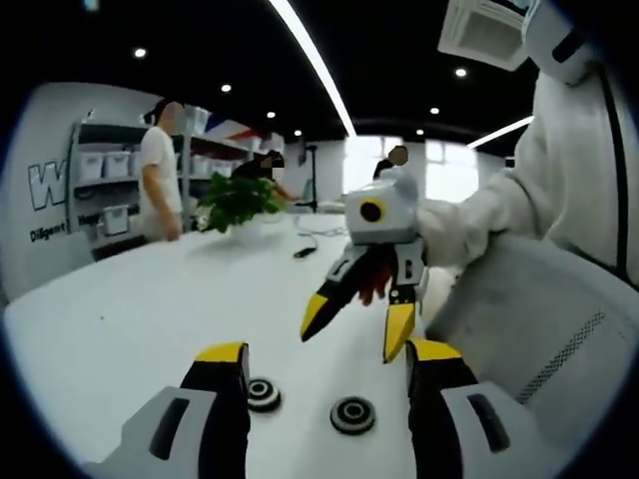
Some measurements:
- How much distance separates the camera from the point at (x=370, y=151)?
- Approx. 183.2in
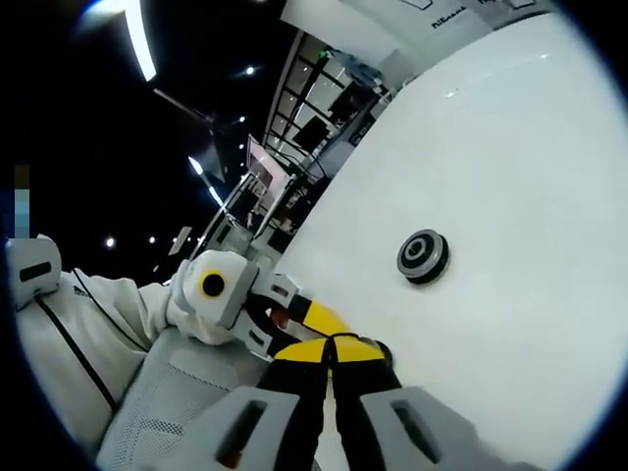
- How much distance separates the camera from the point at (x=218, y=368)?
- Approx. 9.2in
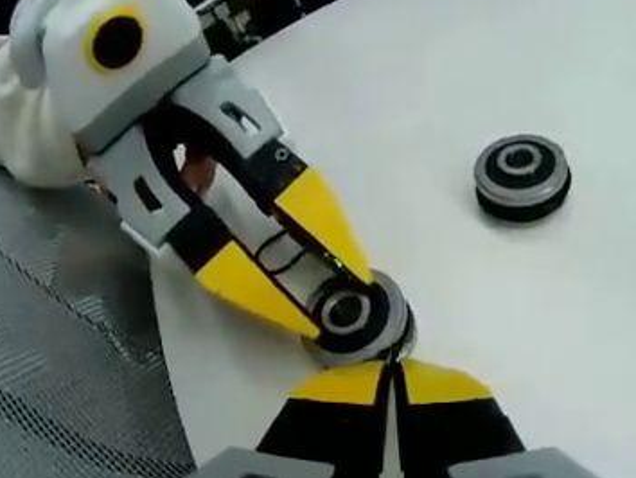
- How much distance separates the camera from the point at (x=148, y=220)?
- Approx. 5.6in
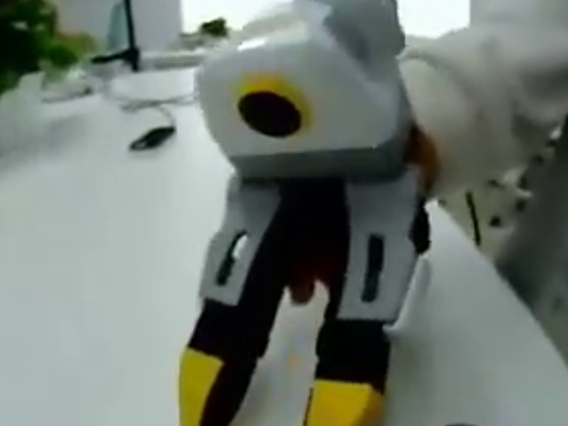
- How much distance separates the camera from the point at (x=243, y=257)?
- Approx. 7.1in
